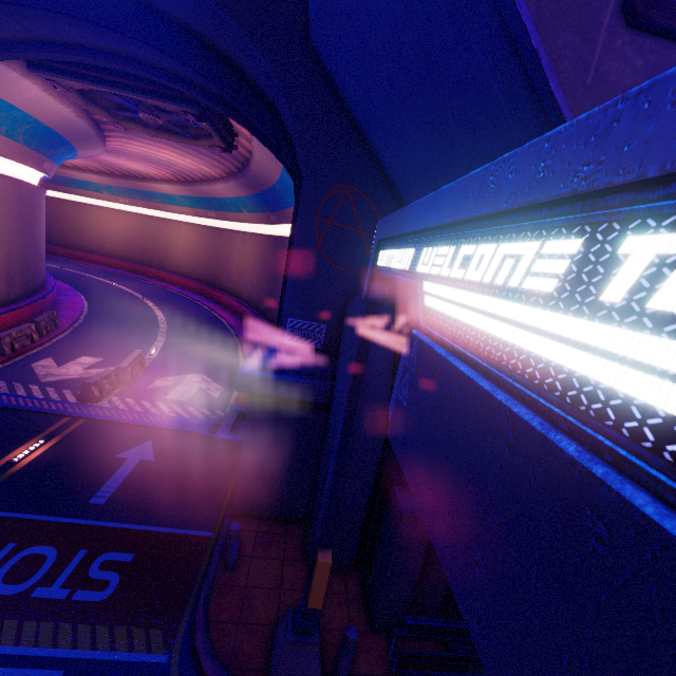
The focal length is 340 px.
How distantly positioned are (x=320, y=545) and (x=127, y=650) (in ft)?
12.7

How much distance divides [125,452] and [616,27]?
13.0m

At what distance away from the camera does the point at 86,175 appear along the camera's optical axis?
41188mm

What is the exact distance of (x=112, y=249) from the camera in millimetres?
45406

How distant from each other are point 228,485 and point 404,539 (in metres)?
5.86

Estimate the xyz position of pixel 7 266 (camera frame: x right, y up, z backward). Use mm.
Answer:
(-16861, 3642, -17266)

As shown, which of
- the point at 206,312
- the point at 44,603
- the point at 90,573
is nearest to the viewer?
the point at 44,603

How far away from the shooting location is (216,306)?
33.5 meters

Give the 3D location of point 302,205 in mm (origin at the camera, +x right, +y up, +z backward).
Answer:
(-768, 2877, -7336)

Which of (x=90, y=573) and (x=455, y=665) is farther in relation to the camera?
(x=90, y=573)

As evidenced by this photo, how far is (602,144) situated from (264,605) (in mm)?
8320

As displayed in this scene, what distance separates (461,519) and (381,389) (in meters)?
5.83

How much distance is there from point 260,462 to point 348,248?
5.51 metres

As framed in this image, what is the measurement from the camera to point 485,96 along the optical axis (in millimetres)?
3299

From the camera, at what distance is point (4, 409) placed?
11.3 metres

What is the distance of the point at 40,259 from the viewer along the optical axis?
2167cm

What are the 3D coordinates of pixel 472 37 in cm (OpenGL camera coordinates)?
(120, 267, -300)

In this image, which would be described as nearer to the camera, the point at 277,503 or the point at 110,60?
the point at 277,503

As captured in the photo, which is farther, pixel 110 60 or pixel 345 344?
pixel 110 60

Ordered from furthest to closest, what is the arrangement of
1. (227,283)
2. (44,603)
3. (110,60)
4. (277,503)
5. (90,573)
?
(227,283) → (110,60) → (277,503) → (90,573) → (44,603)

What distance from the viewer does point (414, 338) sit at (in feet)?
6.93

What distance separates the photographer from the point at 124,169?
3700 cm

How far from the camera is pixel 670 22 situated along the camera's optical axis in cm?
223
